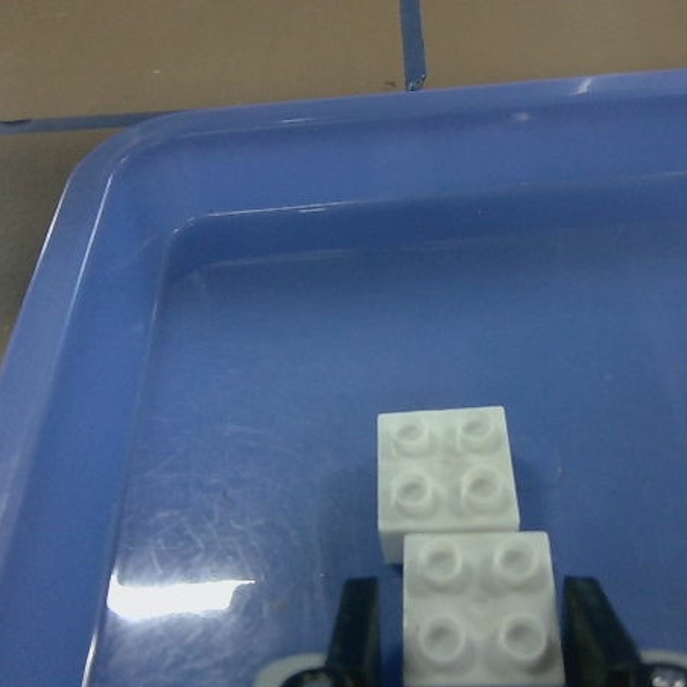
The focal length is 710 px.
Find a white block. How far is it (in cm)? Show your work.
Pixel: (481, 630)
Endpoints: (403, 622), (557, 618)
Size in pixels = √((557 - 403)² + (622 - 618)²) = 154 px
Physical size ≈ 3.1 cm
Distance = focal length × physical size / size in pixels = 710 × 3.1 / 154 = 14.3 cm
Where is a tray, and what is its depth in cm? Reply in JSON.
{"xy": [646, 262], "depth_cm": 23.5}
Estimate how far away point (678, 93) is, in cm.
24.6
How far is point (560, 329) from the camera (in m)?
0.219
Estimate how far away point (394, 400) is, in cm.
20.5
